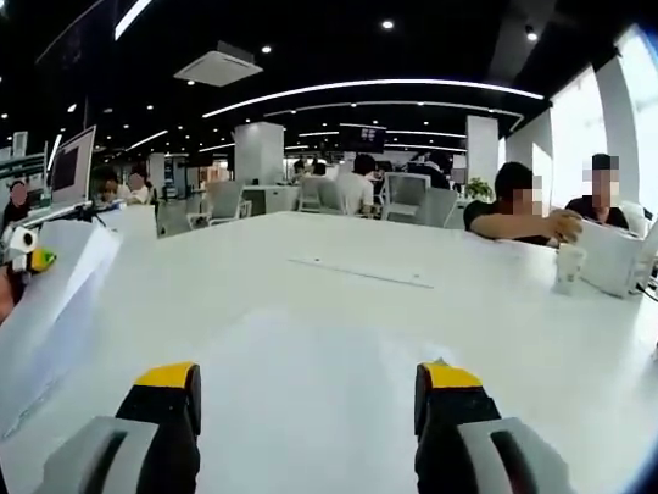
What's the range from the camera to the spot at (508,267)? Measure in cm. The camera is 49.8 centimeters from the spot at (508,267).
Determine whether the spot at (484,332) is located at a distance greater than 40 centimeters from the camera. No
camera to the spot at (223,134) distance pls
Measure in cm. Roughly 497.3 centimeters.
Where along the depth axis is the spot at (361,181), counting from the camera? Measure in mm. It's roughly 2476 millimeters from the lens.
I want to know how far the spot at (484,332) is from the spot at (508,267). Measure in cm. Around 33.3 centimeters.
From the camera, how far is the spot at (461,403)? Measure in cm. Around 7.0 centimeters.
